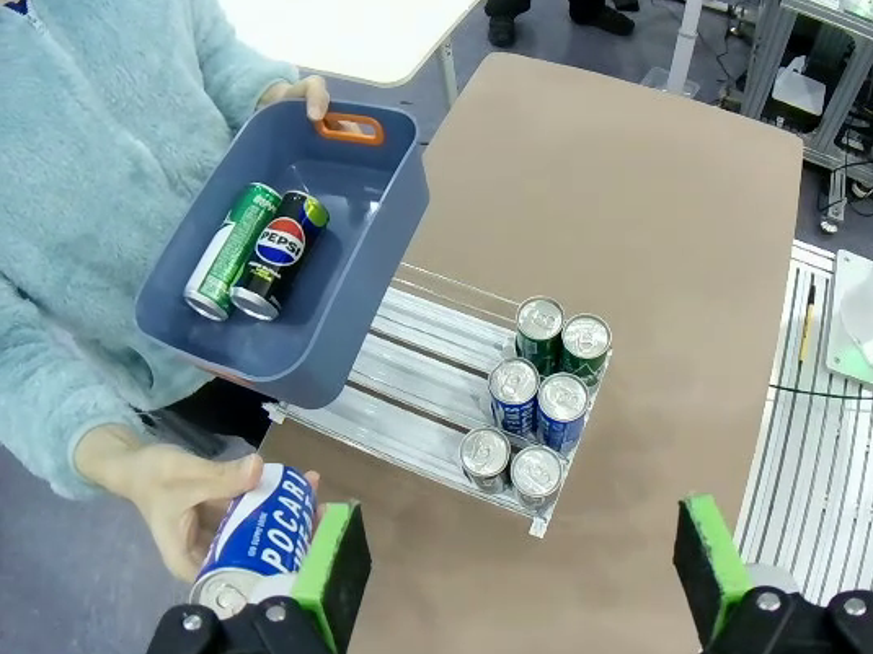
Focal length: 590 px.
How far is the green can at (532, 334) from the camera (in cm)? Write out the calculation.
True span ≈ 4.6 cm
Opposite edges: (516, 333), (560, 338)
Apparent span = √((560 - 516)² + (338 - 333)²) = 44 px
Distance from the camera = focal length · true span / apparent span = 590 · 4.6 / 44 = 61.7 cm
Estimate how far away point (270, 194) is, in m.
0.516
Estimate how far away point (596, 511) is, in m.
0.671
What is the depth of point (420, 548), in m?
0.653
